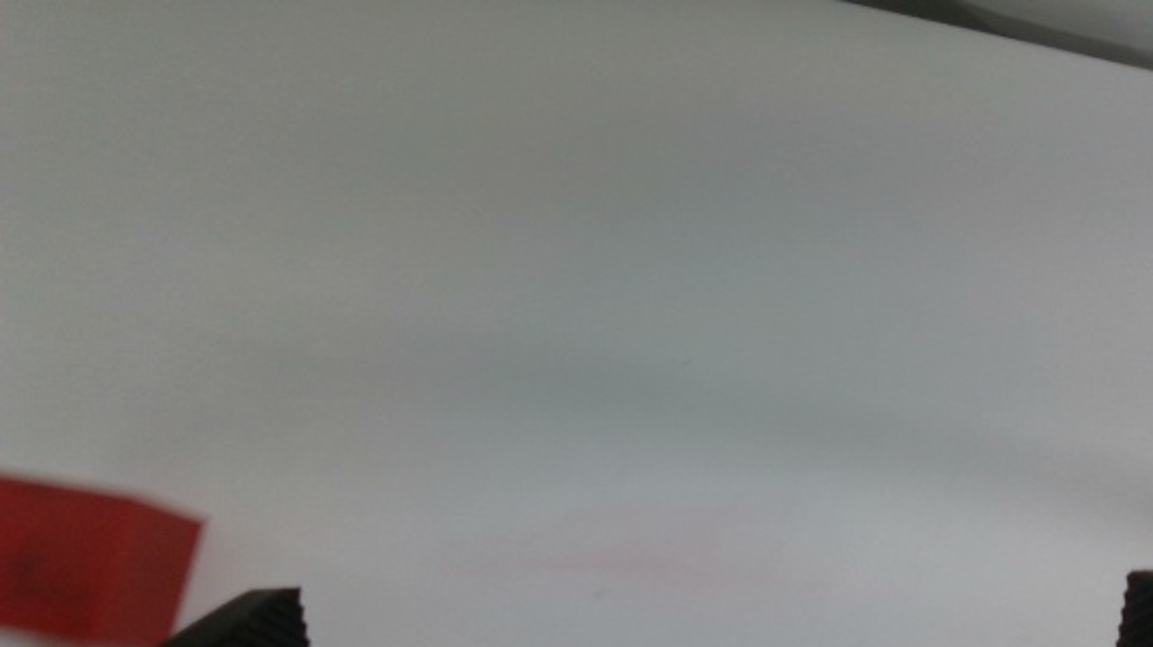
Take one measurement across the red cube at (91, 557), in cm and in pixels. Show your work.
Actual size ~ 4.8 cm
Opposite edges: (77, 646), (103, 493)
Apparent size = sqrt((103 - 77)**2 + (646 - 493)**2) = 155 px
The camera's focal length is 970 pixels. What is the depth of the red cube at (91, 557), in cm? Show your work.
Distance from the camera = focal length * actual size / apparent size = 970 * 4.8 / 155 = 30.0 cm
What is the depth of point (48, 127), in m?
0.407
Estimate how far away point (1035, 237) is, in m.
0.407
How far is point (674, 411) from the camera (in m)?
0.383
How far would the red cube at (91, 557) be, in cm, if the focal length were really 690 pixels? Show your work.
Distance from the camera = focal length * actual size / apparent size = 690 * 4.8 / 155 = 21.4 cm
